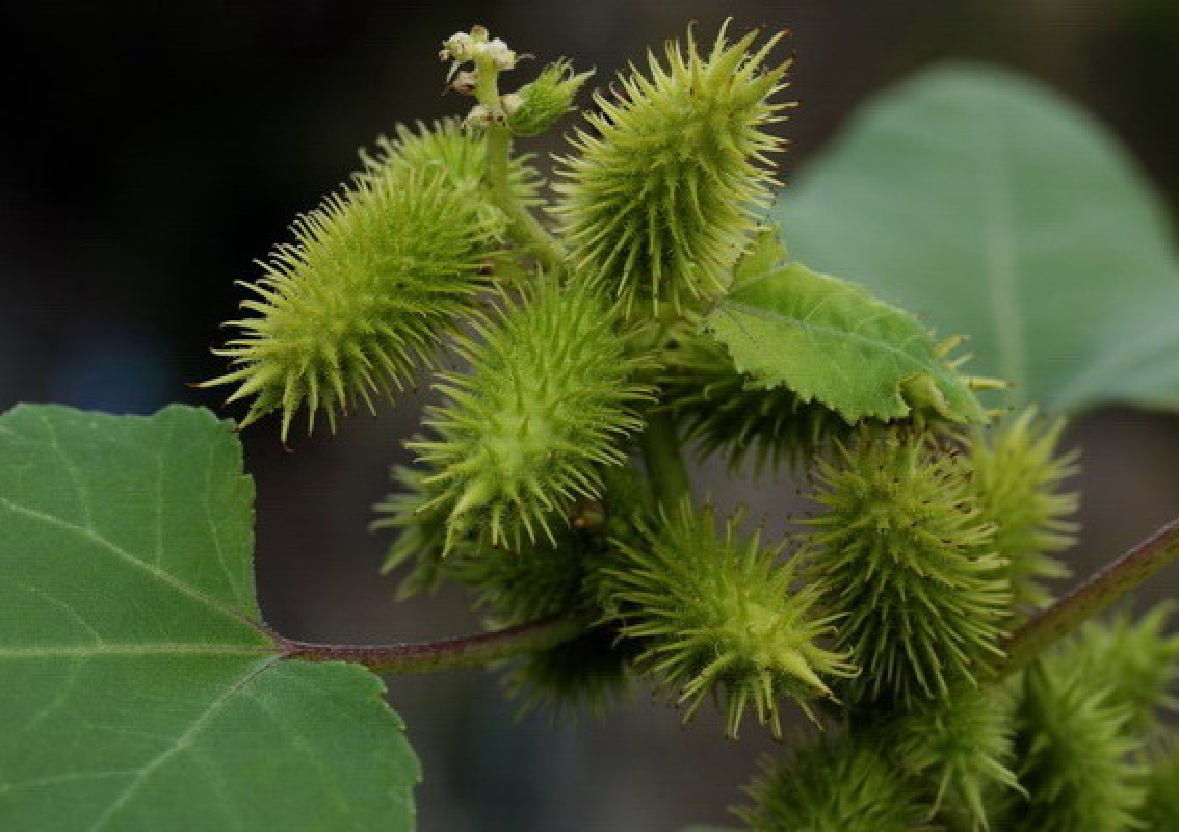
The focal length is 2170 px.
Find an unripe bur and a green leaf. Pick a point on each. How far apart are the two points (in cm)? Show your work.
Unripe bur: at (369, 281), depth ~ 15.2 cm
Green leaf: at (836, 348), depth ~ 15.3 cm
Gap in the image plane ~ 3.3 cm
Depth gap = 15.3 - 15.2 = 0.1 cm
Distance = sqrt(gap in the image plane**2 + depth gap**2) = sqrt(3.3**2 + 0.1**2) = 3.3 cm
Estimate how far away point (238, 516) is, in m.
0.165
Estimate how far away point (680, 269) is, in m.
0.154
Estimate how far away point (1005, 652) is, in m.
0.164
